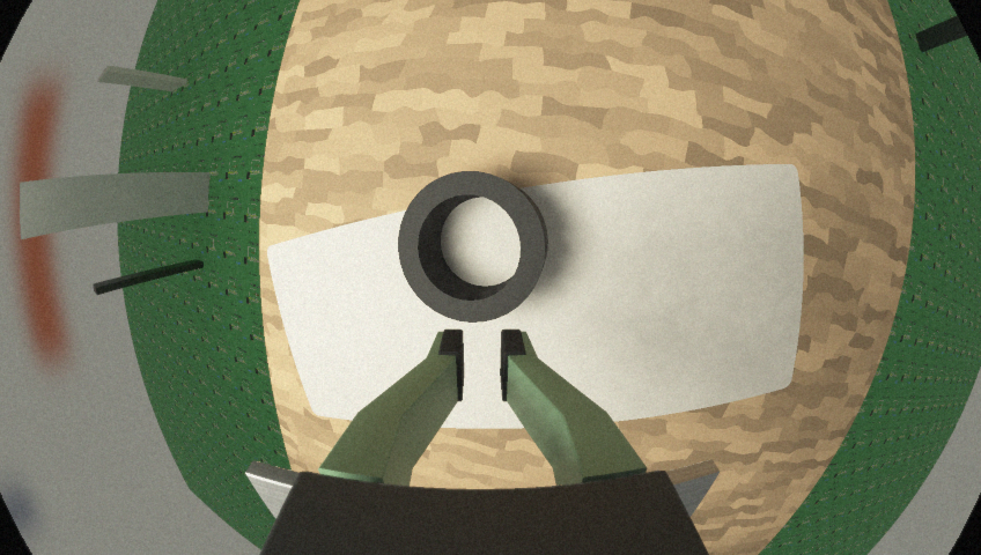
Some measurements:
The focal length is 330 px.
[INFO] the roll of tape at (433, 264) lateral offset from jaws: Left 4cm.
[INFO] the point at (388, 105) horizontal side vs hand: Left.
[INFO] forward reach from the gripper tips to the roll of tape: 12cm.
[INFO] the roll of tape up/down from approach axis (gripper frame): Up 1cm.
